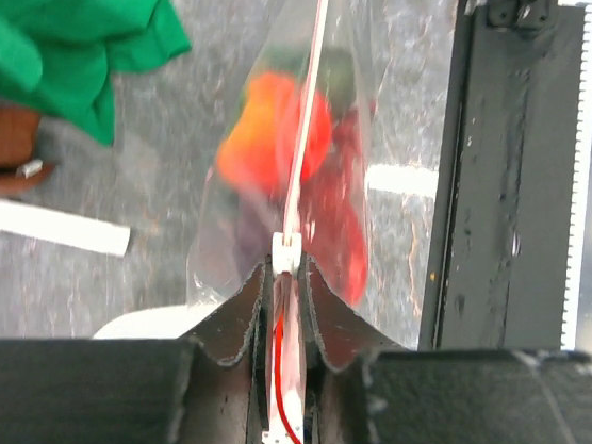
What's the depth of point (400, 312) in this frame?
About 0.430 meters
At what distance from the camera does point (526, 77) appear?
About 0.439 meters
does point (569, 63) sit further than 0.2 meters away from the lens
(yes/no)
Yes
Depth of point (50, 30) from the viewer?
About 0.374 meters
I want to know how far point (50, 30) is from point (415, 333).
About 0.456 meters
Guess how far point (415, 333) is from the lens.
About 0.427 meters
